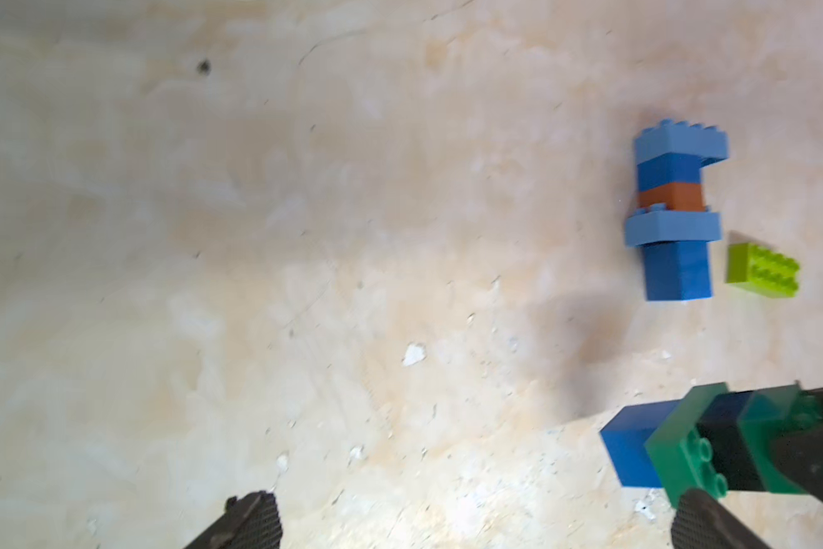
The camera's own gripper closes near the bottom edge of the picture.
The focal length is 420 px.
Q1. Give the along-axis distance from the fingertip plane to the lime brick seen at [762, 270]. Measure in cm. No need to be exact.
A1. 24

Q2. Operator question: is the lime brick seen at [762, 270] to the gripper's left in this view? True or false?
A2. false

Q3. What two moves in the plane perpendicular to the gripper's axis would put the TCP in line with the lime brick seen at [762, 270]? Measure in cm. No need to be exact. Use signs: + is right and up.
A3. [24, -6]

